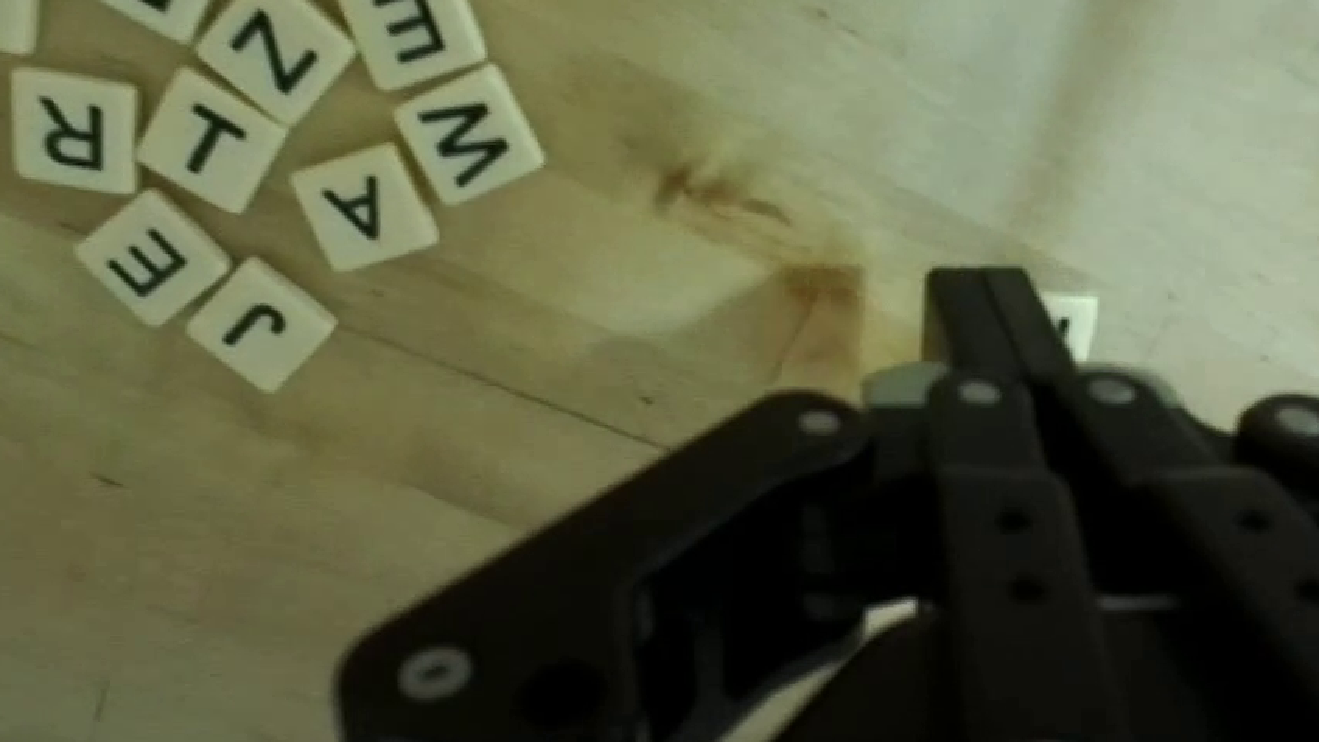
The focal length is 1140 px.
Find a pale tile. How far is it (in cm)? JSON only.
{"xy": [402, 0], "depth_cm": 18.0}
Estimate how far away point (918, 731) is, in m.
0.082
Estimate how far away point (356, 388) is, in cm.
20.8
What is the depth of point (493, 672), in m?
0.086
